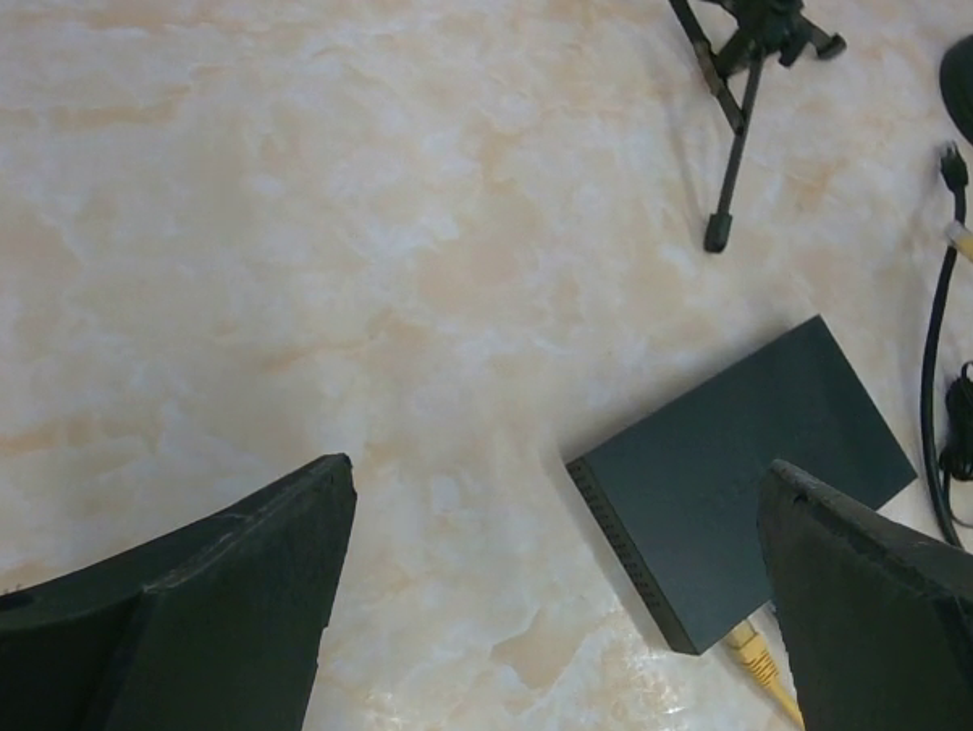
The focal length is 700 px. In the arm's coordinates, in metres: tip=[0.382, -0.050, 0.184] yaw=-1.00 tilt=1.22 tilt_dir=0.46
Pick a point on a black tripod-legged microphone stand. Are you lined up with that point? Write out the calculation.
Black tripod-legged microphone stand: pixel (776, 31)
Where the gripper would land if it went straight down: (440, 555)
Gap right in the image: about 0.148 m
Gap up in the image: about 0.258 m
Image right, in the arm's axes = (cos(yaw), sin(yaw)) = (cos(-1.00), sin(-1.00)) = (0.540, -0.841)
Image up, in the arm's axes = (-sin(yaw), cos(yaw)) = (0.841, 0.540)
Move = gap right * image right + gap up * image up = 0.148 * (0.540, -0.841) + 0.258 * (0.841, 0.540) = (0.297, 0.015) m
Goal = tip + move = (0.382, -0.050) + (0.297, 0.015) = (0.679, -0.035) m
Distance to move = sqrt(0.297^2 + 0.015^2) = 0.297 m
Lined up (within 0.02 m)? 0.297 >= 0.02, so no
